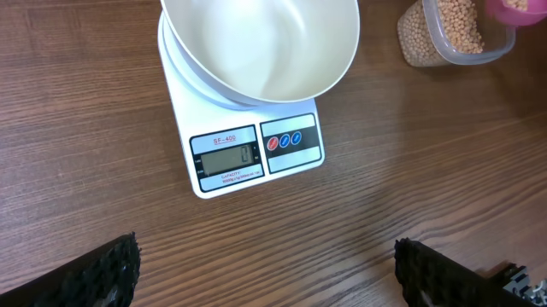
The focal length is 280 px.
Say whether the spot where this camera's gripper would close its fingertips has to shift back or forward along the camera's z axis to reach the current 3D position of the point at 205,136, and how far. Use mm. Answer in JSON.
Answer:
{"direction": "forward", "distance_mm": 171}

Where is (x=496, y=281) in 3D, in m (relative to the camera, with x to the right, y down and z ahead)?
(0.342, 0.197, 0.423)

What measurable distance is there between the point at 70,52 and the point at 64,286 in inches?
10.34

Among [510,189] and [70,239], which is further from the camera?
[510,189]

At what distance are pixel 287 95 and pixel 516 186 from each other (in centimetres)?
48.4

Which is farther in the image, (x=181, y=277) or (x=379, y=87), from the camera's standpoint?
(x=379, y=87)

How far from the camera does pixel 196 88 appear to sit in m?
0.26

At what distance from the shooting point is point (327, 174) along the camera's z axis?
339 millimetres

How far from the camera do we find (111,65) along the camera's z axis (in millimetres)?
261

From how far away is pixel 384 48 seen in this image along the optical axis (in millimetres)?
394

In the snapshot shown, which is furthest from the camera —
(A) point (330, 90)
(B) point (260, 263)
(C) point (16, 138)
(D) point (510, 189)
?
(D) point (510, 189)

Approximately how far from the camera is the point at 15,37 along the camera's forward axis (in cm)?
23.6

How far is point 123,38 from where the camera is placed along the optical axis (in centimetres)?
26.8

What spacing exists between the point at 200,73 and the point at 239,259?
190 millimetres

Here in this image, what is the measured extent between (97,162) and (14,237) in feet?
0.27

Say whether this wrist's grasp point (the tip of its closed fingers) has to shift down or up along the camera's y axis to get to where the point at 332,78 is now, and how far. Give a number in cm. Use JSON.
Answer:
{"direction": "up", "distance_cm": 9.8}

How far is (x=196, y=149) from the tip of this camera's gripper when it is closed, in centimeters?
18.7

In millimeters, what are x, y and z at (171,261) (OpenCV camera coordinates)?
(-99, 103, 265)

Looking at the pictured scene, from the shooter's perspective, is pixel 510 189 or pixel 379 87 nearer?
pixel 379 87

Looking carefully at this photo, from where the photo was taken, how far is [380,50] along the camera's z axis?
39.1 cm

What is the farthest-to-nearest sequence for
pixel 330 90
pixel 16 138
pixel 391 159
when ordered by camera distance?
pixel 391 159
pixel 330 90
pixel 16 138

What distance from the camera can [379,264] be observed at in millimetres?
355

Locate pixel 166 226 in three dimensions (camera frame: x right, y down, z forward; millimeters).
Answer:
(-104, 70, 266)

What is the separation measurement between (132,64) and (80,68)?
4.3 cm

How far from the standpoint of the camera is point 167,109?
0.28 metres

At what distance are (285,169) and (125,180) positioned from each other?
15.7 centimetres

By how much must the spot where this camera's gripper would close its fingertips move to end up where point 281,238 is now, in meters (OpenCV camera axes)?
(0.009, 0.060, 0.213)
